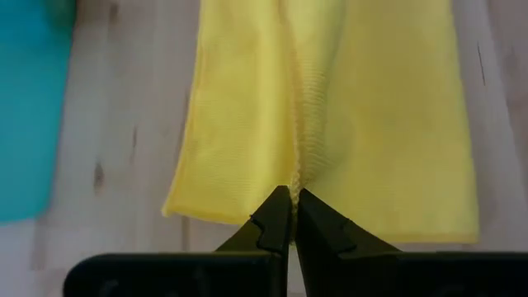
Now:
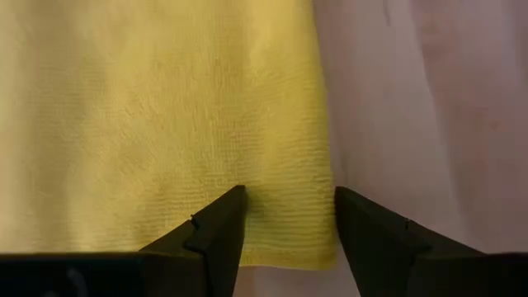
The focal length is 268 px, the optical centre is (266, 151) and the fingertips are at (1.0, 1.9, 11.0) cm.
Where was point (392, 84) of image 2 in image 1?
[493, 126]
